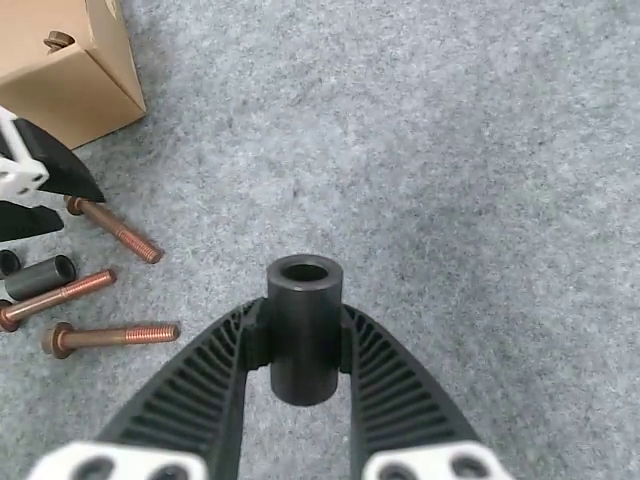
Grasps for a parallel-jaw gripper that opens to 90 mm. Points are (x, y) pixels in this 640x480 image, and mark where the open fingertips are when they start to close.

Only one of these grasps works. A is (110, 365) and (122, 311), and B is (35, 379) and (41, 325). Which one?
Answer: A

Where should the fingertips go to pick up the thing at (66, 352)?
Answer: [[109, 368], [120, 310]]

